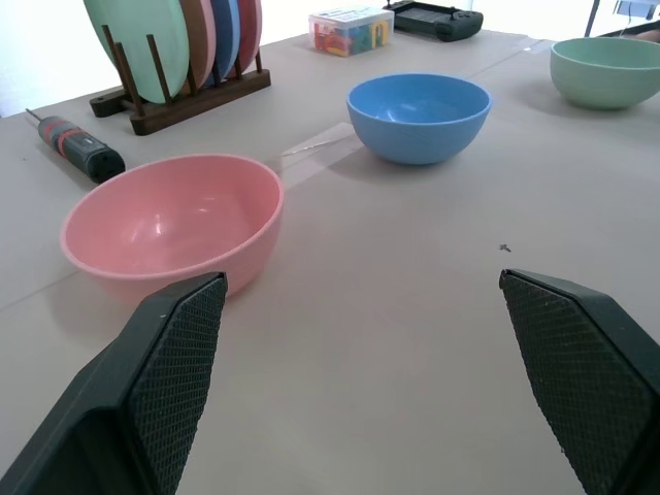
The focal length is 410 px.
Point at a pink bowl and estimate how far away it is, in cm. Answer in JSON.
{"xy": [174, 224], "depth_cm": 31.0}
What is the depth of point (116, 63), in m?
0.457
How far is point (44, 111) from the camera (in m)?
0.525
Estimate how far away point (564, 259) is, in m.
0.270
